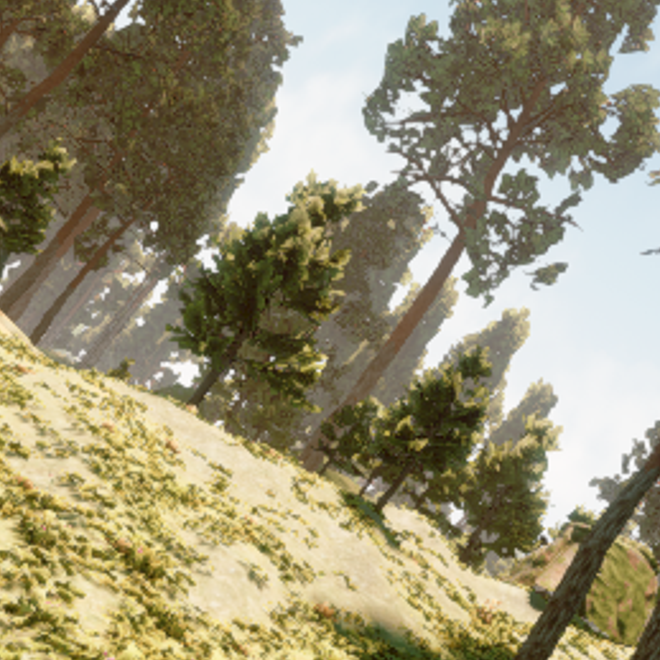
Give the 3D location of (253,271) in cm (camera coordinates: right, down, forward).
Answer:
(-243, -171, 2710)

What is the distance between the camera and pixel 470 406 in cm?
2467

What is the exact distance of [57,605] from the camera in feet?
36.6

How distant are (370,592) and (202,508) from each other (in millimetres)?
4474

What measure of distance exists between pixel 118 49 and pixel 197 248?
14851 millimetres

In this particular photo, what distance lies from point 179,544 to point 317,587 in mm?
3854

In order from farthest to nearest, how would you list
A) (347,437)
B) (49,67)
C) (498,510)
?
1. (49,67)
2. (498,510)
3. (347,437)

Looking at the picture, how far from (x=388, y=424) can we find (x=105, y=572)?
909 inches

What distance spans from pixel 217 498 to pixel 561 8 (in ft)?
174

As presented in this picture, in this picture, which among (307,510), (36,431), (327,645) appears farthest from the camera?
(307,510)

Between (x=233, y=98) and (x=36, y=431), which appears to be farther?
(x=233, y=98)

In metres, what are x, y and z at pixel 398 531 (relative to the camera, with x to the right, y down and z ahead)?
(2.43, 7.16, 27.73)

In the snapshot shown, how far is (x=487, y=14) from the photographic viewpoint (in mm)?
63331

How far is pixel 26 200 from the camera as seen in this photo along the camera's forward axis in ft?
100

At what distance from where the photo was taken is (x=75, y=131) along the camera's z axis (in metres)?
68.4

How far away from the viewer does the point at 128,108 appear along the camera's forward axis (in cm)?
4718

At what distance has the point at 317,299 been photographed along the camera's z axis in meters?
29.9

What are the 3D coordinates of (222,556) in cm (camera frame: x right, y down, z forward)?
(-204, 443, 1536)

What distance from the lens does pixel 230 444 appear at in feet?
74.4

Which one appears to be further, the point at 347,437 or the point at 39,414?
the point at 347,437

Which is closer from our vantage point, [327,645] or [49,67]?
[327,645]

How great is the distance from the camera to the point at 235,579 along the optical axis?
14.8 meters

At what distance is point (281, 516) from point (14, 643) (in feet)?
31.9
